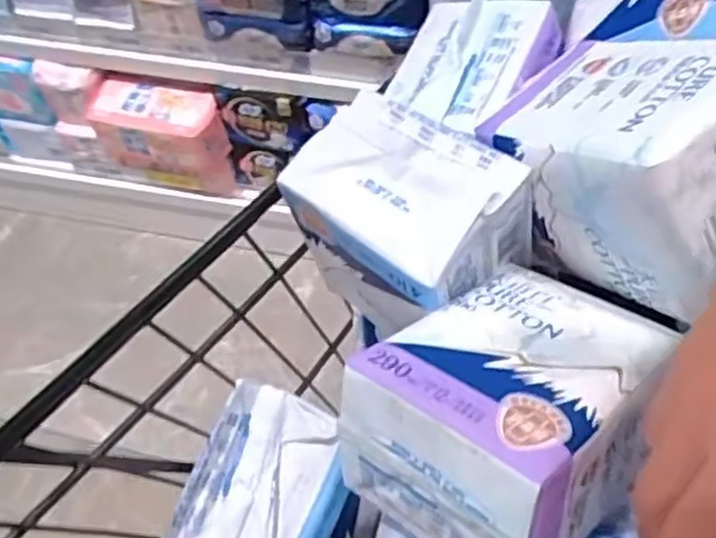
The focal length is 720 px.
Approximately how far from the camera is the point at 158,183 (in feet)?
4.17

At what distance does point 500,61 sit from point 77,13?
2.930 ft

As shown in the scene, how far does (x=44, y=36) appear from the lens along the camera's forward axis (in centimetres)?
110.8

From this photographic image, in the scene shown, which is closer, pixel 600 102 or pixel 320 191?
pixel 600 102

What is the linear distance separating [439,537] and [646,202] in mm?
150

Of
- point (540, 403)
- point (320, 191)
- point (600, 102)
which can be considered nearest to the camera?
point (540, 403)

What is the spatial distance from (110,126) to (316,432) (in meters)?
0.90

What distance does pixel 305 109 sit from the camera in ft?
3.46

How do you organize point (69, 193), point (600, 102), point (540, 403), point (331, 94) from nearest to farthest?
1. point (540, 403)
2. point (600, 102)
3. point (331, 94)
4. point (69, 193)

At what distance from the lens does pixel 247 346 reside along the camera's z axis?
1.24 metres

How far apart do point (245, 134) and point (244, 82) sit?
92 millimetres

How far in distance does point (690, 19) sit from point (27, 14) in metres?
1.04

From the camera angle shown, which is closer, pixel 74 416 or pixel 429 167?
pixel 429 167

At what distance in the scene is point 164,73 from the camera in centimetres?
110.4

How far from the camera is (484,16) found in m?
0.39

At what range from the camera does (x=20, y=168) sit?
1329 mm

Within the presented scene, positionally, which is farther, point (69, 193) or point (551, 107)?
point (69, 193)

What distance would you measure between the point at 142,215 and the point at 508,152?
1145mm

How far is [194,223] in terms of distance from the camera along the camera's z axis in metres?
1.34

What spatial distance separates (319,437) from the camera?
350 millimetres

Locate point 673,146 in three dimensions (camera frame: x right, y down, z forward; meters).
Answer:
(0.106, -0.041, 0.243)

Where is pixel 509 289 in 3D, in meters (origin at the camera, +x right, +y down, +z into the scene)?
(0.069, 0.009, 0.326)

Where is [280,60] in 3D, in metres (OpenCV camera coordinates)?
(-0.110, -0.297, 1.027)
